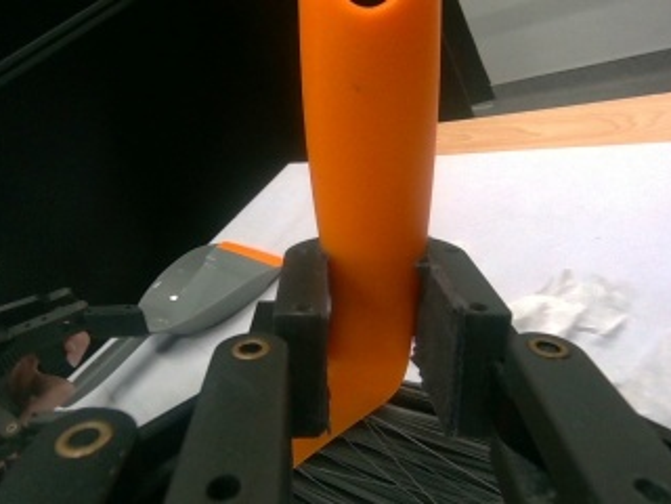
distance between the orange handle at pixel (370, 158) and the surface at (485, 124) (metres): 0.482
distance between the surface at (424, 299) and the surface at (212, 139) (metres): 1.033
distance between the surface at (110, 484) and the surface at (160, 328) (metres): 0.482
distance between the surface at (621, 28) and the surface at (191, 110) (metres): 1.445
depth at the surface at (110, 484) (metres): 0.050
